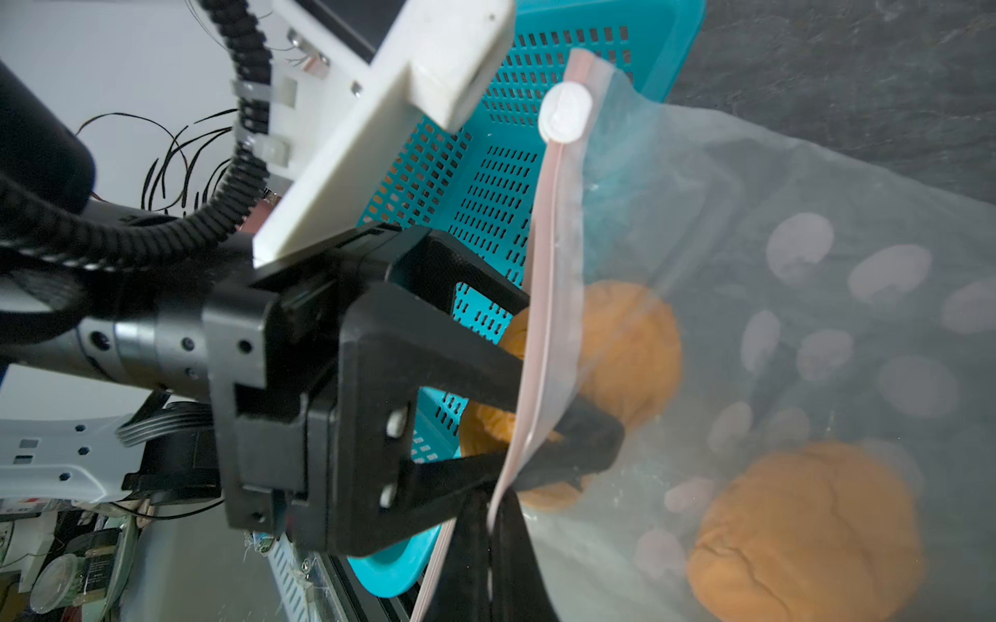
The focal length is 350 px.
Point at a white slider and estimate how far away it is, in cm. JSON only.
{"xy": [566, 112], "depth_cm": 9.9}
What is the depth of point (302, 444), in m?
0.079
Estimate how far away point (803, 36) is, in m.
0.235
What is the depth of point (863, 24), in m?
0.218
